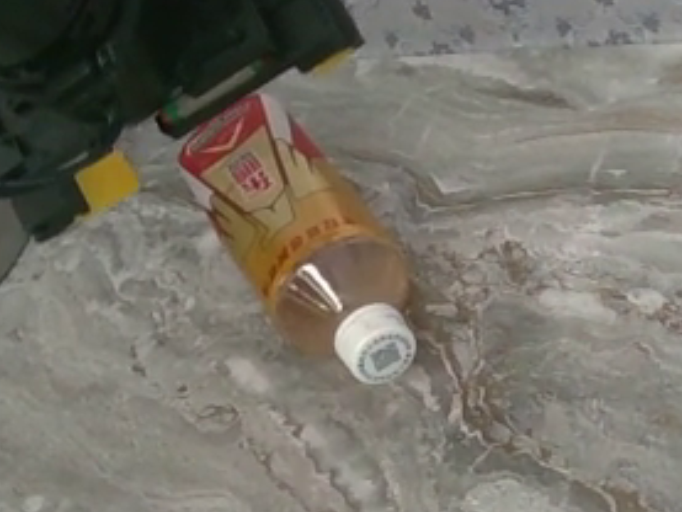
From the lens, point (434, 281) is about 462 millimetres away.
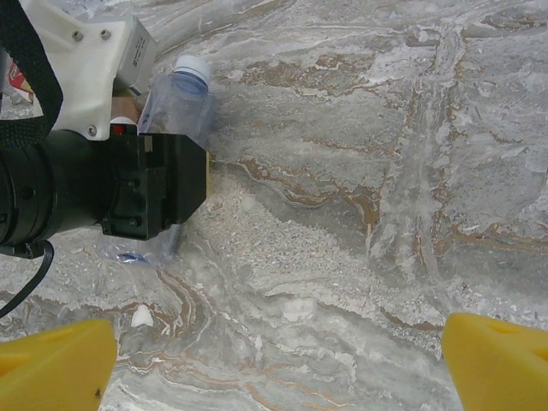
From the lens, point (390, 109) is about 257 millimetres away.
